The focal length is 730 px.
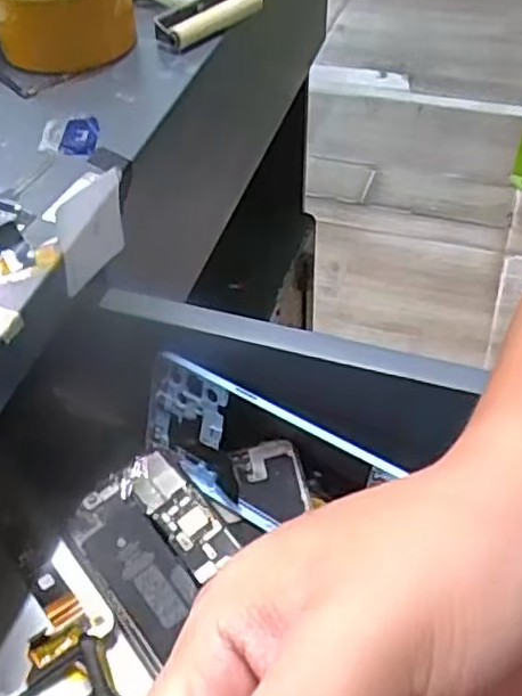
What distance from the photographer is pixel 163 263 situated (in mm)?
919

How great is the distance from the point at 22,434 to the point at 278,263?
681 millimetres

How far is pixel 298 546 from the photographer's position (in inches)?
6.91

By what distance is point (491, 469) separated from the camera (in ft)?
0.639

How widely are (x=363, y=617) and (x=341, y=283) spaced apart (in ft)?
4.382

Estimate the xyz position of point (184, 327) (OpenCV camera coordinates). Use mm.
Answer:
(-42, -11, 397)

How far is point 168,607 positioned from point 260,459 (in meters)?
0.101

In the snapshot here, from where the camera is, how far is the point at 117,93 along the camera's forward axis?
0.475 m

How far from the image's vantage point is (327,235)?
153.9 centimetres

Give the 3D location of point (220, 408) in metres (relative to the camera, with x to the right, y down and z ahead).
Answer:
(-0.023, 0.034, 0.409)

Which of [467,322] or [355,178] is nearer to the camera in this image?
[467,322]

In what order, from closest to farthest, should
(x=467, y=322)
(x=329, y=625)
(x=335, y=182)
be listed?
(x=329, y=625) → (x=467, y=322) → (x=335, y=182)

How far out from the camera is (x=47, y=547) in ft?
1.351

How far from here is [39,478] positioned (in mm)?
537

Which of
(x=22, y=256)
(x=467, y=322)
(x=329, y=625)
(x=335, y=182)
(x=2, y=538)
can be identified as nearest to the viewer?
(x=329, y=625)

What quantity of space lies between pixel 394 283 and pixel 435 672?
4.348 ft

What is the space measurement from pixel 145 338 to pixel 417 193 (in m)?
1.344

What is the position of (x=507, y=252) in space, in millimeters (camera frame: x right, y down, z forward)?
(474, -184, 1433)

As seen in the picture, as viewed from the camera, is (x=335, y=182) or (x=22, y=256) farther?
(x=335, y=182)

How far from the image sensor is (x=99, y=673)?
0.357 meters

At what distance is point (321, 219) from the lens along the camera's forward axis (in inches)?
62.38
